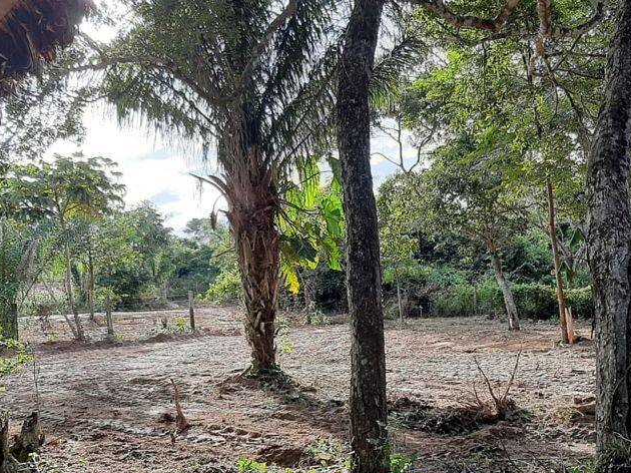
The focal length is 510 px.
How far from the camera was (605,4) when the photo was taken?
5836 mm

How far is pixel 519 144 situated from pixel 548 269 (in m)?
15.5

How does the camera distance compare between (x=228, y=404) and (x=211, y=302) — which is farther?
(x=211, y=302)

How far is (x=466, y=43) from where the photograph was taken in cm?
712

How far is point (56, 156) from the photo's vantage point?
15880 mm

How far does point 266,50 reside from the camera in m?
8.12

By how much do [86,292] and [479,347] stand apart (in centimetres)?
1935

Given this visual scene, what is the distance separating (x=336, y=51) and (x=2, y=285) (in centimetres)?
968

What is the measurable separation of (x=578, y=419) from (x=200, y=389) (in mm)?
5775

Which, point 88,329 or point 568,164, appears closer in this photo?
point 568,164

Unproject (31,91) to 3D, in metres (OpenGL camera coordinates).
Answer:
(-4.18, 2.10, -8.35)

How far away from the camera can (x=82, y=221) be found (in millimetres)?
18055

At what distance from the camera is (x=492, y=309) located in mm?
19592

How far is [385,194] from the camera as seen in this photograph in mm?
15552

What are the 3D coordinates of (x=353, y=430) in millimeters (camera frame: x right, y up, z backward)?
(308, -1565, -3977)

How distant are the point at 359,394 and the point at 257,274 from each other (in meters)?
5.10

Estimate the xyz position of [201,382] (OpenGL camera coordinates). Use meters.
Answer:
(-1.98, -2.60, -9.07)

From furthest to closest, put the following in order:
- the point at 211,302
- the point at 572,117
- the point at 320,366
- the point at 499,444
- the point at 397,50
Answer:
the point at 211,302
the point at 320,366
the point at 572,117
the point at 397,50
the point at 499,444

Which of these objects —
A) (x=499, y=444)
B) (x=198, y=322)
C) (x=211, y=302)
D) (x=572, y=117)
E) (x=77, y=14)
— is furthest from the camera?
(x=211, y=302)

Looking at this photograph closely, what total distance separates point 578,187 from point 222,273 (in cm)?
1765

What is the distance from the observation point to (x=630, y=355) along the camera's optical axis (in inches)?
127

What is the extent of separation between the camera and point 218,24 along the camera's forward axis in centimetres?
689

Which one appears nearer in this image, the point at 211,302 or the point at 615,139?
the point at 615,139
